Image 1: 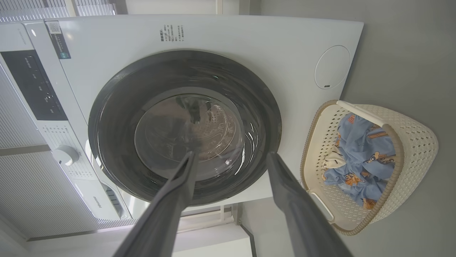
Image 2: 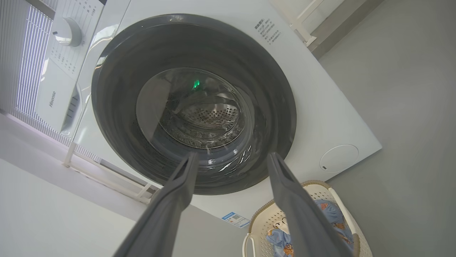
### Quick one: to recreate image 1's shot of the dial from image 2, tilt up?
Yes.

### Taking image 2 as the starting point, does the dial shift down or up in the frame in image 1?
Down.

